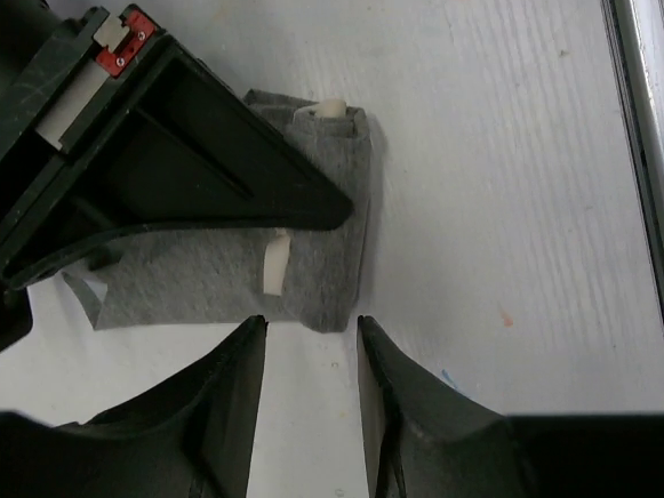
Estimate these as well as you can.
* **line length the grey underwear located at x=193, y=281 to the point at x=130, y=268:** 32 mm.
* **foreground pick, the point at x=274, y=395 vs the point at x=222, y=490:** The point at x=222, y=490.
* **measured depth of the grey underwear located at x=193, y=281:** 215 mm.
